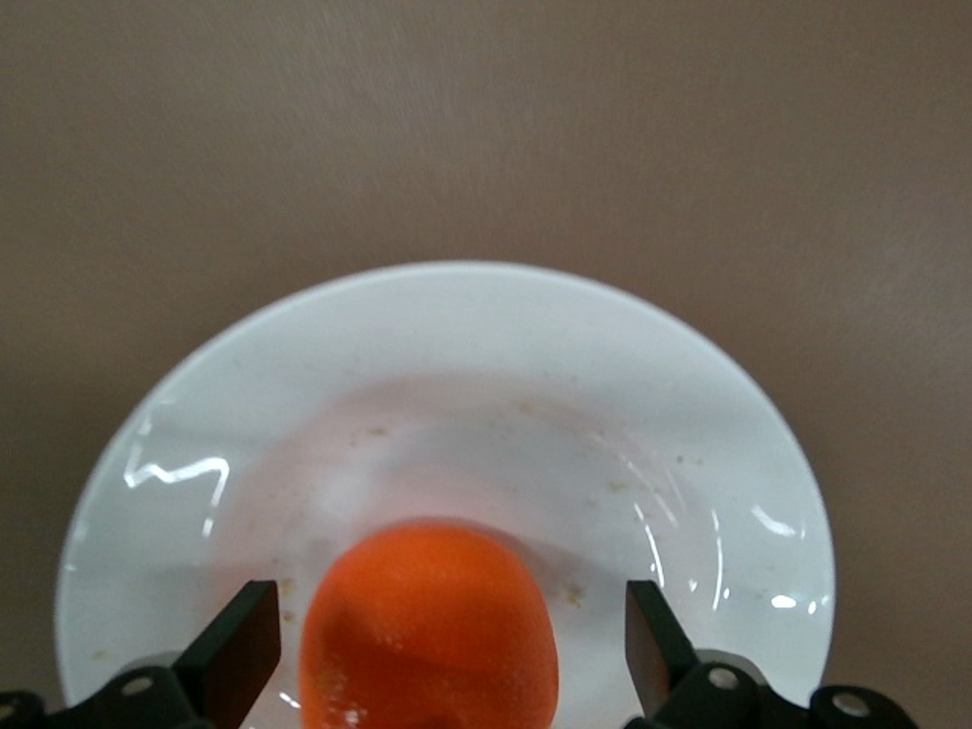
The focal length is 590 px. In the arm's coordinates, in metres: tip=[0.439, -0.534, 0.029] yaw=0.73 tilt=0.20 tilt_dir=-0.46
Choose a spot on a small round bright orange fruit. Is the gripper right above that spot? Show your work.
Small round bright orange fruit: at (429, 623)
Going straight down, the gripper lands at: (453, 593)
Offset right in the picture ≈ -0.005 m
Offset up in the picture ≈ 0.006 m (measured in the arm's xy plane; from this camera angle, the point appears below the landing spot)
Picture right, in the arm's axes = (cos(yaw), sin(yaw)) = (cos(0.73), sin(0.73)) = (0.745, 0.667)
Picture up, in the arm's axes = (-sin(yaw), cos(yaw)) = (-0.667, 0.745)
Move = offset right × picture right + offset up × picture up = -0.005 × (0.745, 0.667) + 0.006 × (-0.667, 0.745) = (-0.008, 0.001) m
Target = tip + move = (0.439, -0.534) + (-0.008, 0.001) = (0.431, -0.533) m
Distance to move = √((-0.008)² + 0.001²) = 0.008 m
Lined up (within 0.02 m)? 0.008 < 0.02, so yes
